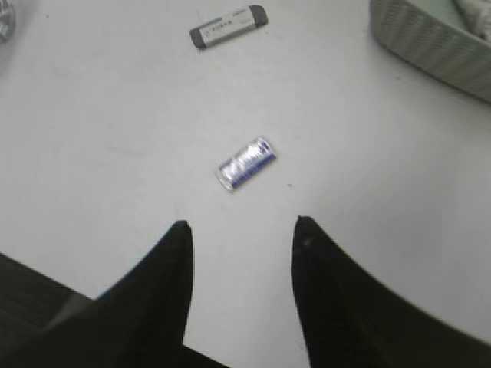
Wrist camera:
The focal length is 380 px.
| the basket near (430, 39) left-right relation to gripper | right |
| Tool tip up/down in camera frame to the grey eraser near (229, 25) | up |
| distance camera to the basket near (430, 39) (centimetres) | 23.3 |
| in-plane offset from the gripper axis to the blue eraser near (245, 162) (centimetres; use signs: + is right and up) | (+0.5, -4.9) |
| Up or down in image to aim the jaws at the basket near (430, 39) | up |
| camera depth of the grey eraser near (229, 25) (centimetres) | 30.8 |
